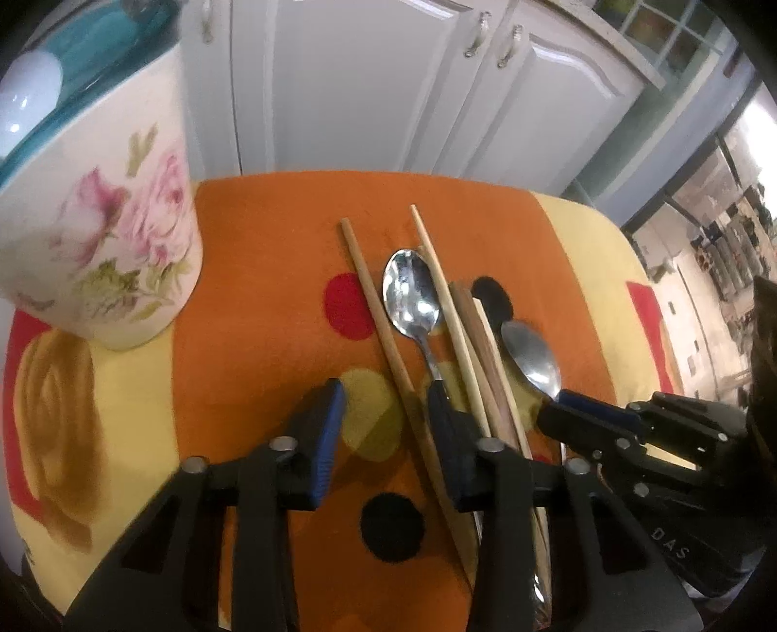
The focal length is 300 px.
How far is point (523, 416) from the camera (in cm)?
14.0
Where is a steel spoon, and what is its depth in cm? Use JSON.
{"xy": [411, 301], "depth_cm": 14.0}
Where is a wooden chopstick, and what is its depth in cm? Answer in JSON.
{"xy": [460, 523], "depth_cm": 11.0}
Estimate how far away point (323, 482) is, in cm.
7.4
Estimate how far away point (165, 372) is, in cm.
11.2
